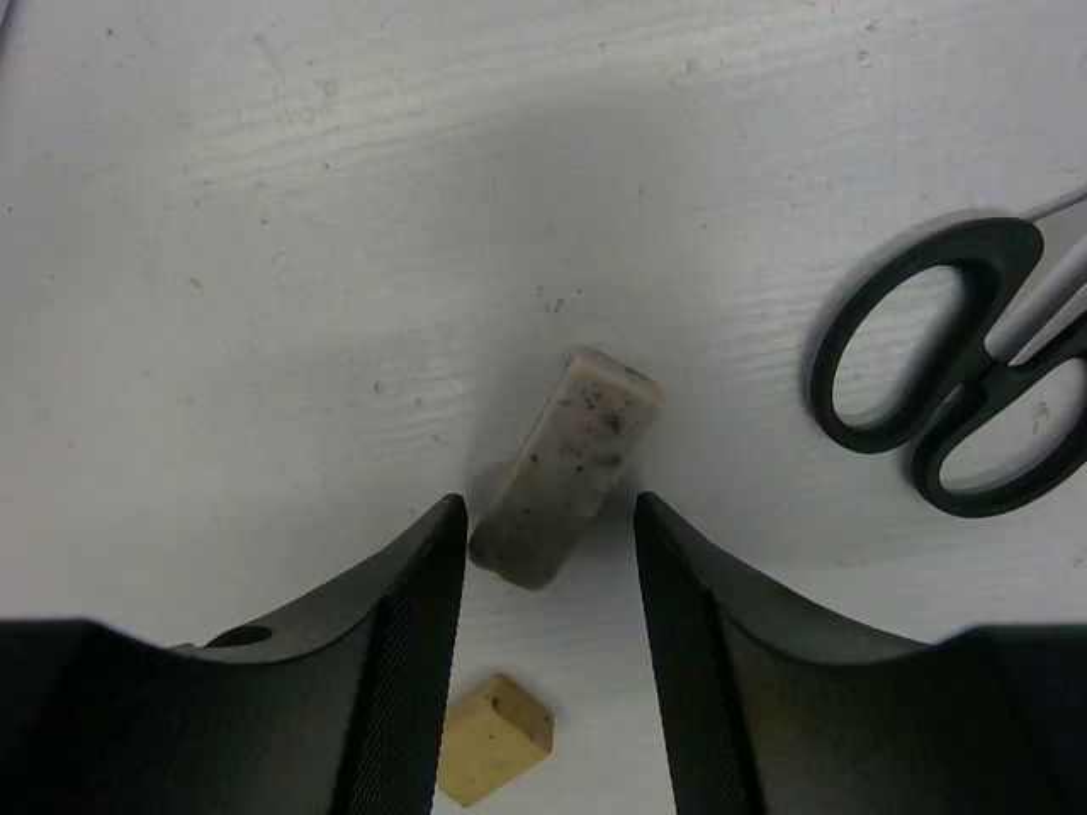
**Between the claim that the scissors is further left than the speckled white eraser near 602,408 and the claim that the speckled white eraser near 602,408 is further left than the scissors, which is correct, the first claim or the second claim?**
The second claim.

**If the image were rotated by 180 degrees, would the scissors lie to the right or left of the speckled white eraser near 602,408?**
Left.

**Which of the beige eraser near 500,730 or the scissors survives longer if the picture is cropped upward from its bottom?**
The scissors.

**After applying np.flipud to the image, which would appear lower, the speckled white eraser near 602,408 or the scissors?**
The scissors.

